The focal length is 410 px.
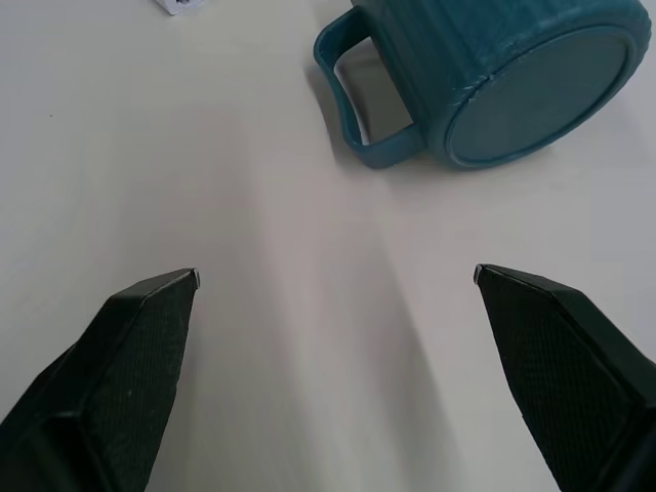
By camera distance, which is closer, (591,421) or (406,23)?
(591,421)

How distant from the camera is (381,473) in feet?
0.424

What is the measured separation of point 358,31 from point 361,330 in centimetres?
13.9

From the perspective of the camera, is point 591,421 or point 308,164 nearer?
point 591,421

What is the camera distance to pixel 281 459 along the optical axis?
132 millimetres

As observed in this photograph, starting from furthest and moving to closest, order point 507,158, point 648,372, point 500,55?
1. point 507,158
2. point 500,55
3. point 648,372

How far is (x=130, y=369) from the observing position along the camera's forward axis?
6.5 cm

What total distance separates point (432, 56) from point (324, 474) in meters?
0.143

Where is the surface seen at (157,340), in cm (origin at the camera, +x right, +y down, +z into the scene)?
(-3.1, 1.8, 7.6)

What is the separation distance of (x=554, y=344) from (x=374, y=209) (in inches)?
4.40

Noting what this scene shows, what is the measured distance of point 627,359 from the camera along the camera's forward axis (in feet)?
0.198

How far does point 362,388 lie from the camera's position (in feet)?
0.466

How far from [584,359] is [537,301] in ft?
0.049

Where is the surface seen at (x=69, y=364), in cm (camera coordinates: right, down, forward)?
(-3.7, 1.8, 6.0)

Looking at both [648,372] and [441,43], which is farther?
[441,43]

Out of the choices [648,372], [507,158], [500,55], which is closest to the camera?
[648,372]

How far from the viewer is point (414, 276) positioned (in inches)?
6.30

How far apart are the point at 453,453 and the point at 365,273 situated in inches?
2.74

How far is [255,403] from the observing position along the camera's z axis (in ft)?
0.458

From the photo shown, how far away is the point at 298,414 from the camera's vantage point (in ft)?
0.454

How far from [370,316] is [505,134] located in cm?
8.5

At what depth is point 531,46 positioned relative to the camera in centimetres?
11.8

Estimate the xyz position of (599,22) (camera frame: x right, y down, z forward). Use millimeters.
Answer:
(81, -64, 116)
